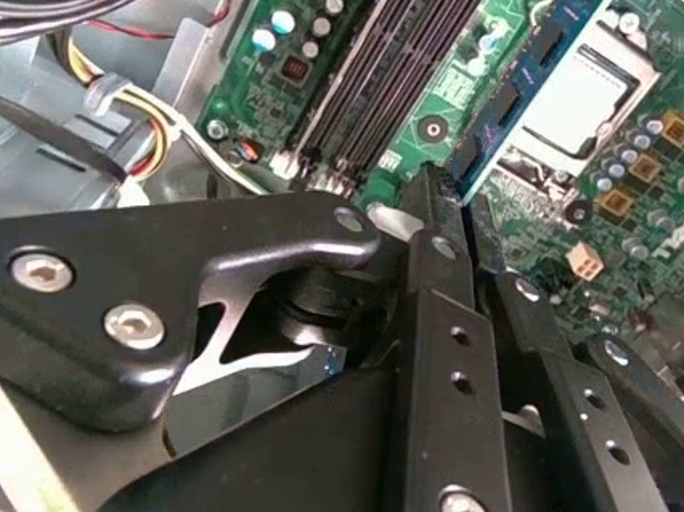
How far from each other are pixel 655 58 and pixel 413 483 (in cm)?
21.8

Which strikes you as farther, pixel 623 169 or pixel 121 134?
pixel 623 169

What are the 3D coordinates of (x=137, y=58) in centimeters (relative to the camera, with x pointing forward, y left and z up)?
(25.5, 7.9, 7.7)

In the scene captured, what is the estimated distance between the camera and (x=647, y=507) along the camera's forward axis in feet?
0.25

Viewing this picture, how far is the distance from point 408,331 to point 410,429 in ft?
0.08

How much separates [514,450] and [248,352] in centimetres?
4.7

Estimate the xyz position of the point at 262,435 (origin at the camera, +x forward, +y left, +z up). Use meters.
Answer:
(0.075, 0.009, -0.021)

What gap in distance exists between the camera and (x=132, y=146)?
0.22 m

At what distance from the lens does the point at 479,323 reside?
4.00 inches

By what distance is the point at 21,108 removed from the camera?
18.7 cm

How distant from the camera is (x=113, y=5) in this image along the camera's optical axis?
0.18m

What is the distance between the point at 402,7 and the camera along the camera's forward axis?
0.716 ft

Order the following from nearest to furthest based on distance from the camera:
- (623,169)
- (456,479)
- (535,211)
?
(456,479), (623,169), (535,211)

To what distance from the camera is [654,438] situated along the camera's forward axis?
102mm

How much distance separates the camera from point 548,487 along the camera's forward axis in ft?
0.27

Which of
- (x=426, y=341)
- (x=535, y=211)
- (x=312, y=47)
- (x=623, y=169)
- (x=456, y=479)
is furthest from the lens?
(x=535, y=211)

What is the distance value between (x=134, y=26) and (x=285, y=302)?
0.18 meters

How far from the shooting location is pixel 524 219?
0.884ft

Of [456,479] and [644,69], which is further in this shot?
[644,69]

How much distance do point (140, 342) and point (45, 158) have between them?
14.3 centimetres

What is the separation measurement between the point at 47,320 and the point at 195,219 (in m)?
0.03

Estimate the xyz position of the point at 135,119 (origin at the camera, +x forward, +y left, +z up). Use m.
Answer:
(0.237, 0.074, 0.049)

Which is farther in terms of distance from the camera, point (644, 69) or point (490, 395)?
point (644, 69)
